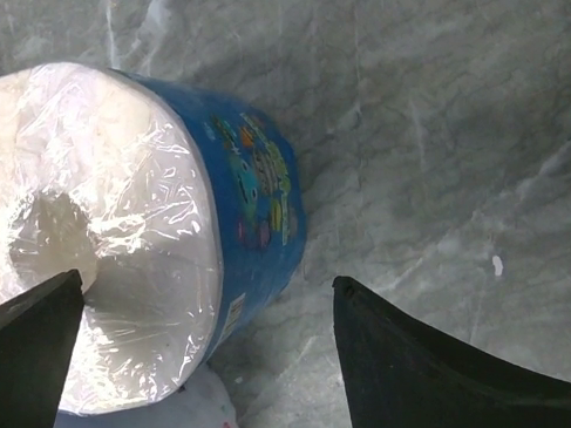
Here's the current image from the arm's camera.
How far is the spot at pixel (51,393) from where the picture was taken?
Answer: 11.6 cm
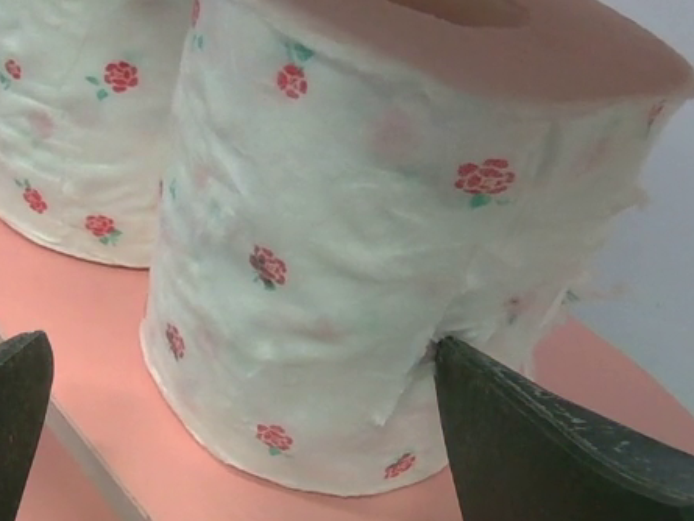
How far is the spot at pixel (474,476) from where the picture was taken?
Answer: 12.4 cm
